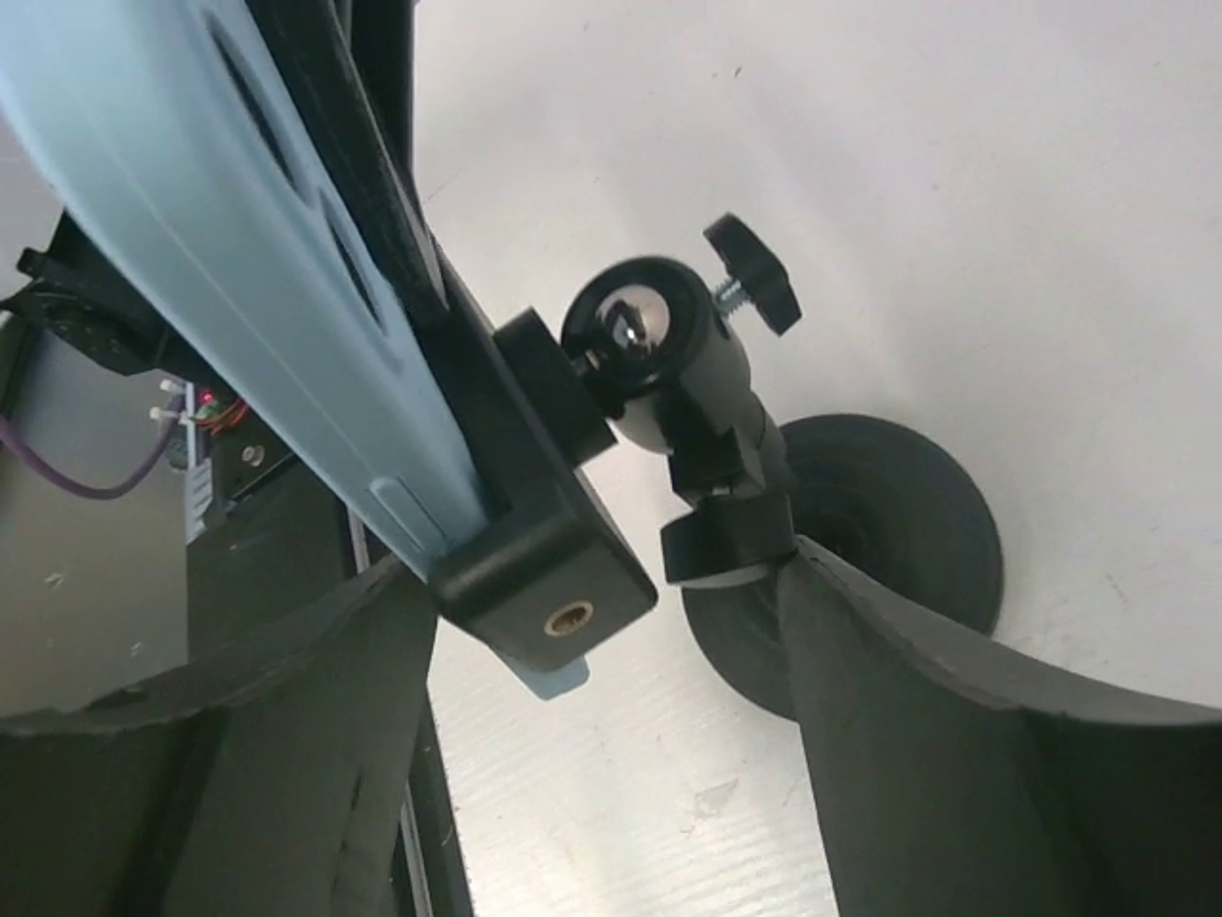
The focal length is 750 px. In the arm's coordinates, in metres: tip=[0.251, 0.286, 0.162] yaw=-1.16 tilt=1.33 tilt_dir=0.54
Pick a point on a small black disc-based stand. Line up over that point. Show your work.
Small black disc-based stand: pixel (881, 497)
Where the gripper would land: (805, 660)
Gap right in the image ~ 0.035 m
Gap up in the image ~ 0.053 m
Image right, in the arm's axes = (cos(yaw), sin(yaw)) = (cos(-1.16), sin(-1.16)) = (0.399, -0.917)
Image up, in the arm's axes = (-sin(yaw), cos(yaw)) = (0.917, 0.399)
Move = gap right * image right + gap up * image up = 0.035 * (0.399, -0.917) + 0.053 * (0.917, 0.399) = (0.063, -0.011) m
Target = tip + move = (0.251, 0.286) + (0.063, -0.011) = (0.314, 0.275) m
Length of the move = sqrt(0.063**2 + (-0.011)**2) = 0.064 m
Lined up to begin with (within 0.02 m)? 0.064 >= 0.02, so no
